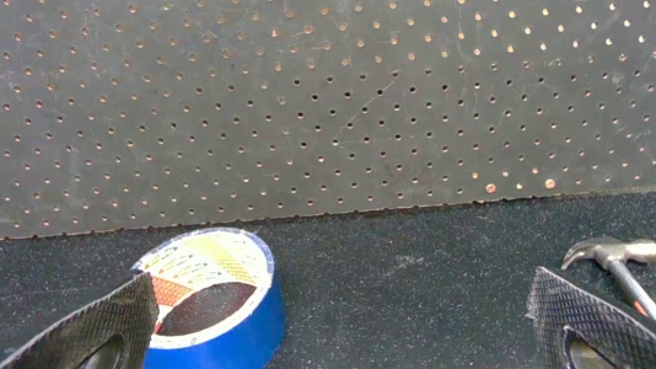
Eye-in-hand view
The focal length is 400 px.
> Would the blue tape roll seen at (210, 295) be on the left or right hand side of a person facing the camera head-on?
right
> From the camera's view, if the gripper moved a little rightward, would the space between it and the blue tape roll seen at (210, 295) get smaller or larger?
larger
